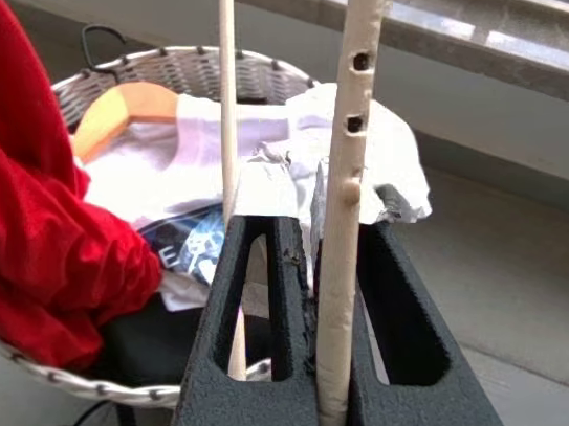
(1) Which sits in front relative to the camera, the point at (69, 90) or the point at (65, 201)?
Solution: point at (65, 201)
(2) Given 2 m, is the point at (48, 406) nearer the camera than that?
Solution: Yes
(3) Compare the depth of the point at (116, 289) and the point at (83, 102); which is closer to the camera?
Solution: point at (116, 289)
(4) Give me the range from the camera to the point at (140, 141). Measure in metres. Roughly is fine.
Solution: 0.65
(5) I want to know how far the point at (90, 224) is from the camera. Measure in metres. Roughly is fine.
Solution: 0.47
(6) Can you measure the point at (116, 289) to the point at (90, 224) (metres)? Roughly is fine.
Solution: 0.07
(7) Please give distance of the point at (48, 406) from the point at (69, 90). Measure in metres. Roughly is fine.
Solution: 0.42
